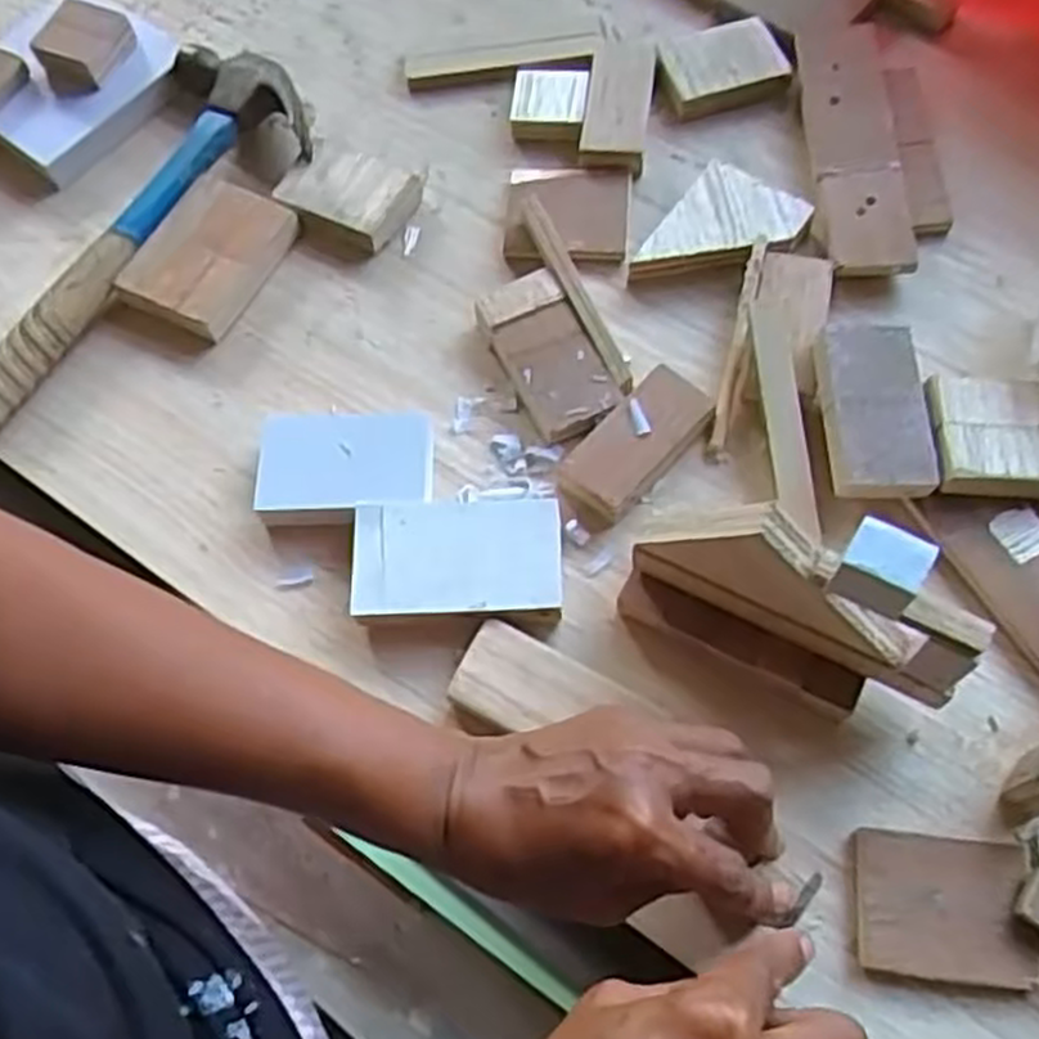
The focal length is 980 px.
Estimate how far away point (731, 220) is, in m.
0.499
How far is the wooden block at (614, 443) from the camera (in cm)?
46.3
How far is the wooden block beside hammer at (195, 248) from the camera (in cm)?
52.3
